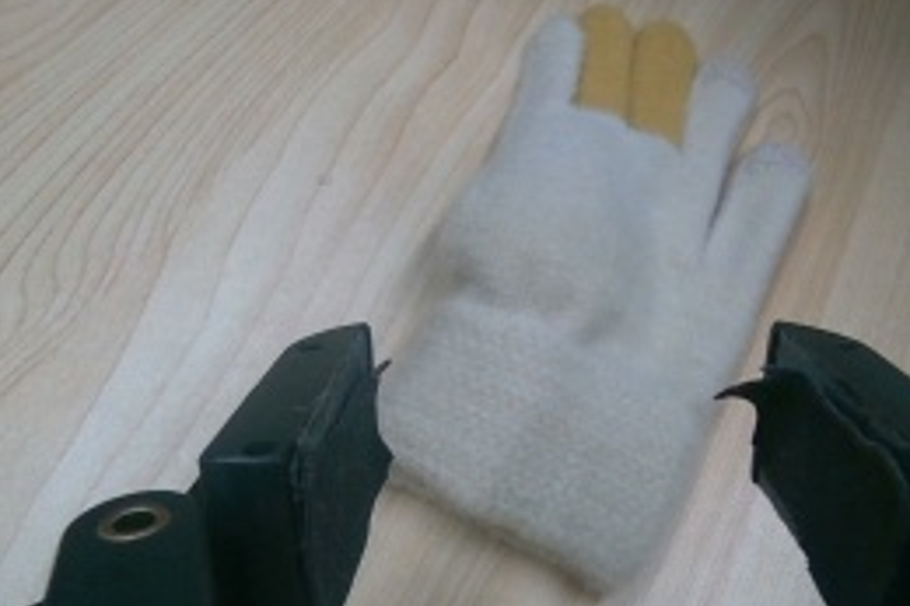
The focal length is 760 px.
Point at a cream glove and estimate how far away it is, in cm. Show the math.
Pixel: (607, 250)
Opposite edges: (438, 229), (740, 350)
Size in pixels = sqrt((740 - 438)^2 + (350 - 229)^2) = 325 px
True size: about 9.3 cm
Distance from the camera = focal length * true size / size in pixels = 760 * 9.3 / 325 = 21.7 cm
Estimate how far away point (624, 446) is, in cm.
19.6
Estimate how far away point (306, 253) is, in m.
0.213
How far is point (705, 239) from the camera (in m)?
0.237
